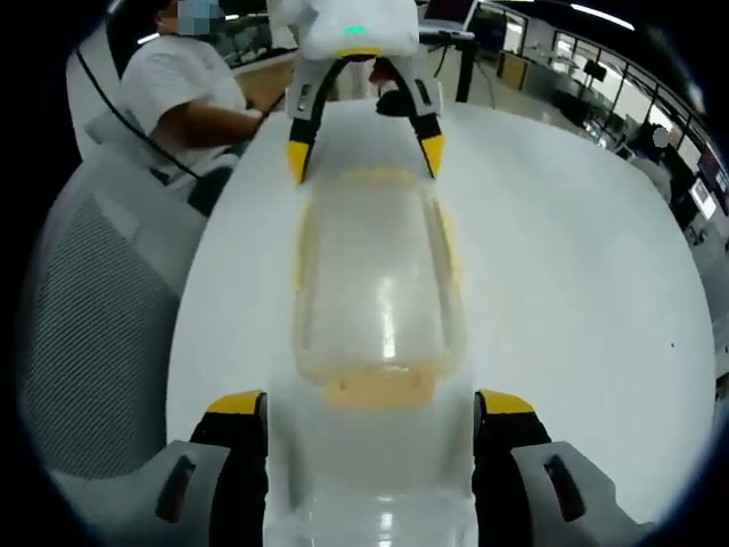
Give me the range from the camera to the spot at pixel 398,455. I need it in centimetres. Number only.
11.8
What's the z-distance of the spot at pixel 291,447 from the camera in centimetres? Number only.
12.1
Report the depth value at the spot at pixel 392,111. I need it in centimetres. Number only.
29.4
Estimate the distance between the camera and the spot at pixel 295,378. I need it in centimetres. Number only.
14.3
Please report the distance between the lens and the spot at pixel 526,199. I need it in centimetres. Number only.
21.5
